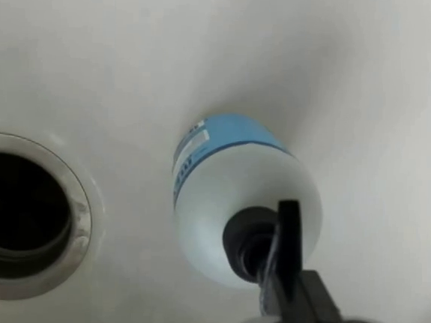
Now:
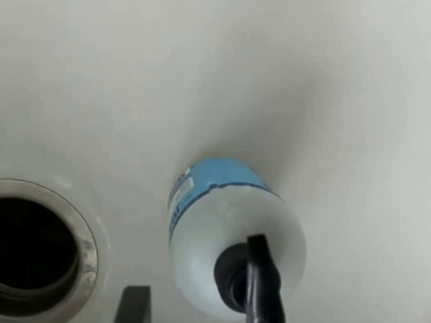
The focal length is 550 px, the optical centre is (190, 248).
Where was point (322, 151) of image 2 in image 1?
[336, 119]
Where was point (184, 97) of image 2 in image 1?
[191, 52]
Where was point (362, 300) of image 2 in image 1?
[366, 278]
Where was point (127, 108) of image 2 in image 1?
[130, 61]
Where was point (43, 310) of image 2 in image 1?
[32, 273]
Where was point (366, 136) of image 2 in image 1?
[384, 105]
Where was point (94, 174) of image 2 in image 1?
[91, 132]
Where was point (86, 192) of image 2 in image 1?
[82, 150]
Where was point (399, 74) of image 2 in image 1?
[424, 39]
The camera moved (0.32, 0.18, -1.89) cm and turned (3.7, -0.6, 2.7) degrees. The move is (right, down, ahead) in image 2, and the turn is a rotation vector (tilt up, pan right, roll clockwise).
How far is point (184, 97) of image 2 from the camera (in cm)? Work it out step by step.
Match in image 1: (191, 52)
Lens distortion: small
Without the rotation = (191, 52) rotated by (-3.7, 0.6, -2.7) degrees = (188, 91)
Disparity in y = 91 − 97 = -6 px, too small to triangulate
Depth ≈ 34.3 cm
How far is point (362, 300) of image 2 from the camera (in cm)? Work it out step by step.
Match in image 1: (366, 278)
Lens distortion: small
Without the rotation = (366, 278) rotated by (-3.7, 0.6, -2.7) degrees = (375, 305)
Disparity in x = 375 − 362 = 13 px
Pixels from centre = 375 − 190 = 185 px
Depth = (focal length × move right − pixels from centre × move ahead) ÷ disparity = (550 × 0.32 − 185 × (-1.89)) ÷ 13 = (176 − (-349.65)) ÷ 13 = 525.65 ÷ 13 = 40.4 cm
